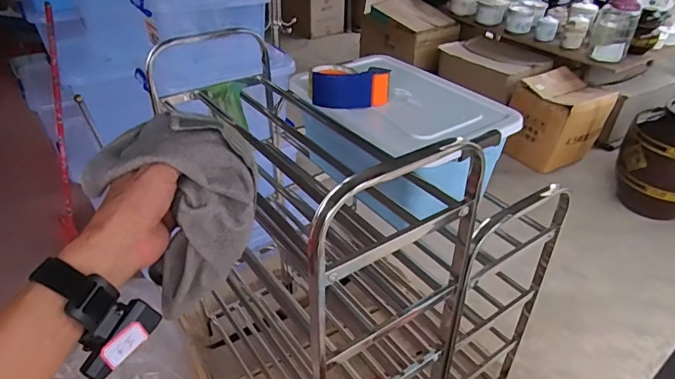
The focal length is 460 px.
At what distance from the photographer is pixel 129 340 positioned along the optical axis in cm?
38.5

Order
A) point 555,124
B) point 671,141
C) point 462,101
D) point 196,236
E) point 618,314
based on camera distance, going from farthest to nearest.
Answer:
point 555,124 > point 671,141 > point 618,314 > point 462,101 > point 196,236

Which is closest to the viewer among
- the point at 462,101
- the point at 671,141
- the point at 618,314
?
the point at 462,101

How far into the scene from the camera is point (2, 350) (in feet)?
1.026

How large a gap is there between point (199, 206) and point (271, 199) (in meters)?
0.750

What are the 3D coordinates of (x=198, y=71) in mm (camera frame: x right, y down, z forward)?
(-436, -369, 1452)

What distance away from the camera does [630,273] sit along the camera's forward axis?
184.5cm

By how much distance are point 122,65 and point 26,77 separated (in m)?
0.799

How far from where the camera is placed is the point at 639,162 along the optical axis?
2.109 meters

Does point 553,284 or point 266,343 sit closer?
point 266,343

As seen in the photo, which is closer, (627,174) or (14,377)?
(14,377)

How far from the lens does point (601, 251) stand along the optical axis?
1.887 meters

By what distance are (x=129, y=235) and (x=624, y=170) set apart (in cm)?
236.1

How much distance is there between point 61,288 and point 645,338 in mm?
1877

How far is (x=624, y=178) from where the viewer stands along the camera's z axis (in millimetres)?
2160

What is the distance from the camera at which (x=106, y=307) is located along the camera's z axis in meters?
0.359

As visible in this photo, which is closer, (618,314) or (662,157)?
(618,314)

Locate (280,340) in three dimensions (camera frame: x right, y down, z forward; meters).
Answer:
(-0.139, 0.369, 1.127)

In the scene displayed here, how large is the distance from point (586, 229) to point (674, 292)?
0.384 meters

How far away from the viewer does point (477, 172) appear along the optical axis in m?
0.590

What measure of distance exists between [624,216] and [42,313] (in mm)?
2390

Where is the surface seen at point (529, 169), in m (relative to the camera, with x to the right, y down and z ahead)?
(1.067, -0.111, 2.589)

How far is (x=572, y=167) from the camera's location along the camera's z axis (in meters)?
2.646
